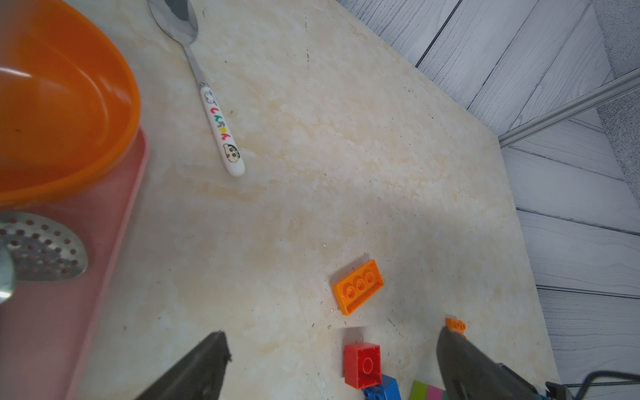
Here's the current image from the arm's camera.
Is the spoon at x=223, y=128 located at the right of the gripper, in this picture?
(A) No (B) Yes
A
What's the fingertip-to-target distance if the target is the pink tray at x=86, y=277?
(A) 8.1 centimeters (B) 15.7 centimeters (C) 30.6 centimeters
B
Is the orange bowl at x=62, y=104 within a radius of 10 centimeters around the gripper fingertips?
(A) No (B) Yes
A
camera view, up or down, to get the fingers pointed at the spoon at x=223, y=128
(A) down (B) up
B
How far is the spoon at x=223, y=128 in front of your fingers, counting only the direction they point?
(A) 15.2 centimeters (B) 7.1 centimeters
A
